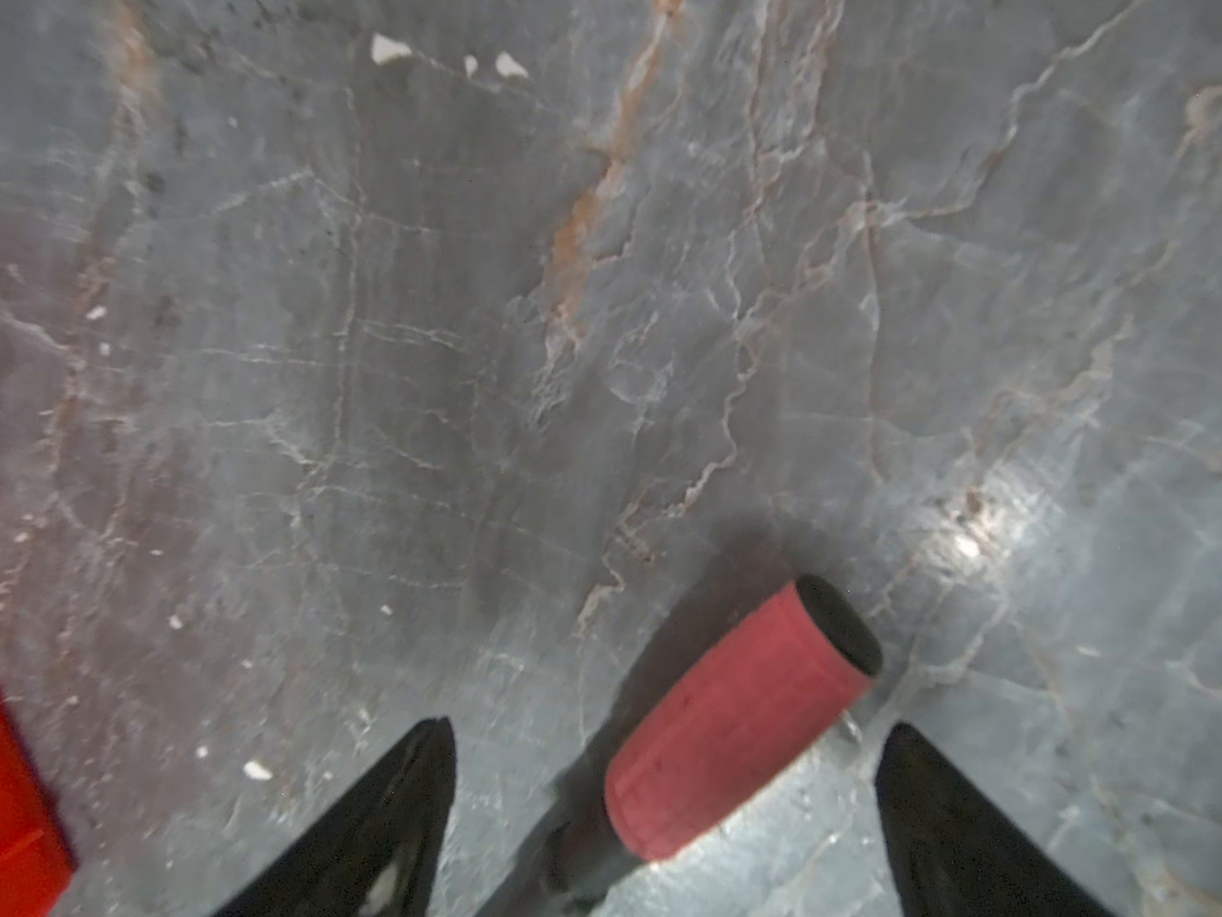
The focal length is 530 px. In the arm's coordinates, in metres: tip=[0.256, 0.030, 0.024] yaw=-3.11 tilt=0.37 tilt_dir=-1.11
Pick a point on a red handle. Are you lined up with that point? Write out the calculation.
Red handle: at (775, 683)
Where the gripper would land: (669, 736)
Offset right in the picture ~ 0.018 m
Offset up in the picture ~ 0.011 m
Picture right, in the arm's axes = (cos(yaw), sin(yaw)) = (cos(-3.11), sin(-3.11)) = (-1.000, -0.032)
Picture up, in the arm's axes = (-sin(yaw), cos(yaw)) = (0.032, -1.000)
Move = offset right * picture right + offset up * picture up = 0.018 * (-1.000, -0.032) + 0.011 * (0.032, -1.000) = (-0.018, -0.012) m
Goal = tip + move = (0.256, 0.030) + (-0.018, -0.012) = (0.238, 0.018) m
Distance to move = sqrt((-0.018)**2 + (-0.012)**2) = 0.022 m
Lined up (within 0.02 m)? 0.022 >= 0.02, so no
